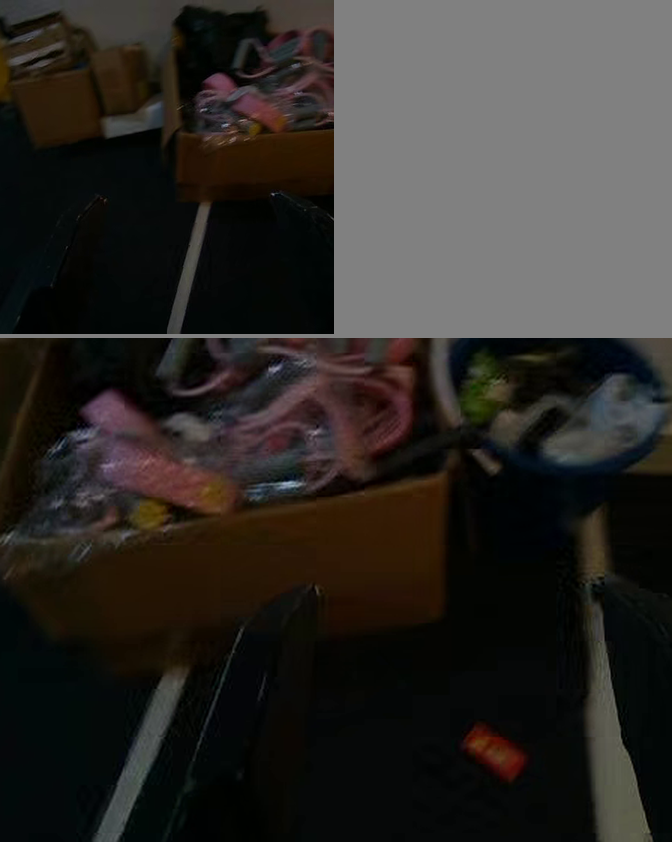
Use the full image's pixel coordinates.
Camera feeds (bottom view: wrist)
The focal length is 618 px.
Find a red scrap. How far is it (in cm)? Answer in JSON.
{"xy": [495, 751], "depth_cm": 83.8}
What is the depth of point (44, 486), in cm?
71.0
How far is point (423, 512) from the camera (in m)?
0.748
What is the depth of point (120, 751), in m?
0.853
